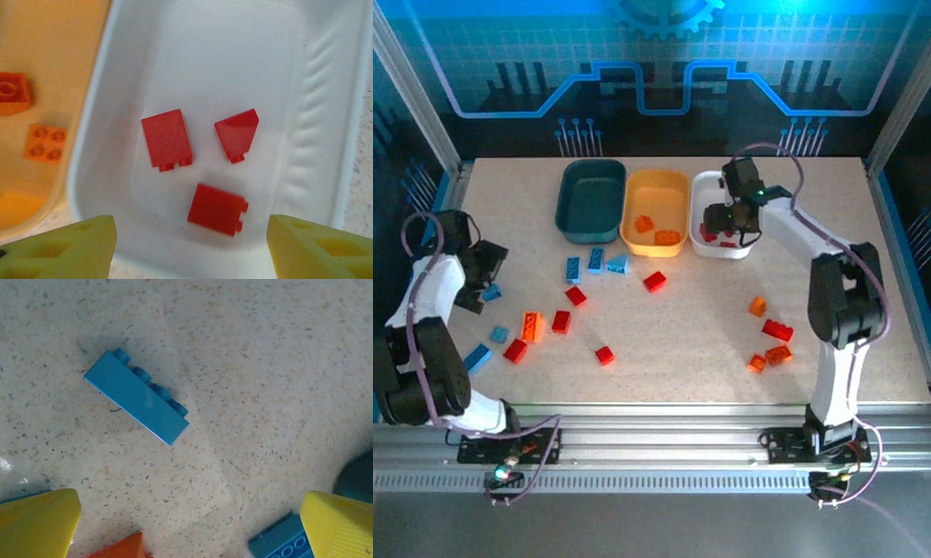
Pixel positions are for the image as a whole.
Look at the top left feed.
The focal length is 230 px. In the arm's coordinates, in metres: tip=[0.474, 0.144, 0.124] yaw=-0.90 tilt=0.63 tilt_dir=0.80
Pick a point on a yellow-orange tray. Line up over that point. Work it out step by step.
Yellow-orange tray: pixel (53, 70)
Spot straight below the gripper: (200, 203)
Error right in the image ~ -0.142 m
Error up in the image ~ 0.127 m
Image right, in the arm's axes = (cos(yaw), sin(yaw)) = (cos(-0.90), sin(-0.90)) = (0.622, -0.783)
Image up, in the arm's axes = (-sin(yaw), cos(yaw)) = (0.783, 0.622)
Move = error right * image right + error up * image up = -0.142 * (0.622, -0.783) + 0.127 * (0.783, 0.622) = (0.011, 0.190) m
New position = tip + move = (0.474, 0.144) + (0.011, 0.190) = (0.485, 0.334) m
Length of the move = sqrt(0.011**2 + 0.190**2) = 0.190 m
Already lined up (within 0.02 m)? 0.190 >= 0.02, so no
